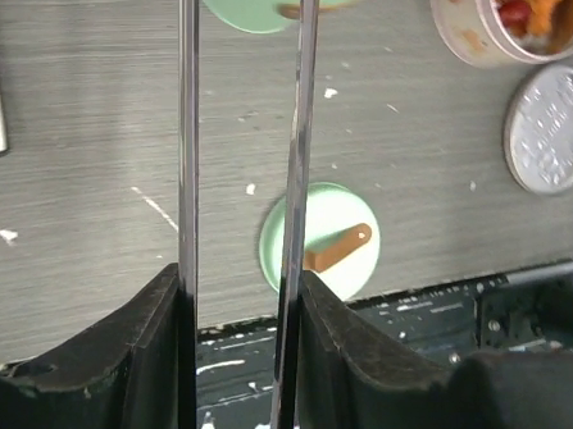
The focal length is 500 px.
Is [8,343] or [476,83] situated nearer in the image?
[8,343]

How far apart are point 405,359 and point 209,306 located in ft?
1.167

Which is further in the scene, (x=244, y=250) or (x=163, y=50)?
(x=244, y=250)

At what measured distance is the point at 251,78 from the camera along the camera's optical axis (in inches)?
15.88

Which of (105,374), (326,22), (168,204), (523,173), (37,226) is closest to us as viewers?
(105,374)

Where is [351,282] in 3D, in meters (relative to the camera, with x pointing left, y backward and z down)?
(-0.057, -0.448, 0.060)

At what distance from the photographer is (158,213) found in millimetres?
391

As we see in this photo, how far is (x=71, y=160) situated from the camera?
0.357 meters

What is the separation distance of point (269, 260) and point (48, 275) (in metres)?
0.176

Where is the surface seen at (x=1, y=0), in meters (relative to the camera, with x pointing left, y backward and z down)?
(0.191, -0.321, -0.144)

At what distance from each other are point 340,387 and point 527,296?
55.3 centimetres

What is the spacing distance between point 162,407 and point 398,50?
416 mm

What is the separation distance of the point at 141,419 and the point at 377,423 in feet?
0.142

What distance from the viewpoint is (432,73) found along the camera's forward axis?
0.473 m

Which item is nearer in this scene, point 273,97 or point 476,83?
point 273,97

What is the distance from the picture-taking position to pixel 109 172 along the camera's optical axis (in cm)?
37.0

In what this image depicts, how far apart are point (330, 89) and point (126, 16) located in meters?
0.175

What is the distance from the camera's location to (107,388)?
2.37 inches

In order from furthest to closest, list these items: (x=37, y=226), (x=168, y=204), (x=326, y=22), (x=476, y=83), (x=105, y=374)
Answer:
1. (x=476, y=83)
2. (x=326, y=22)
3. (x=168, y=204)
4. (x=37, y=226)
5. (x=105, y=374)

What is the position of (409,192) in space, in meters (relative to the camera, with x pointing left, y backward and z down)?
(-0.115, -0.486, -0.020)

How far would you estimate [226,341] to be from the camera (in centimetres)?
43.5

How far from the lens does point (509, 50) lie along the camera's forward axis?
430 mm

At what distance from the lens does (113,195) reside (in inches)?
14.73
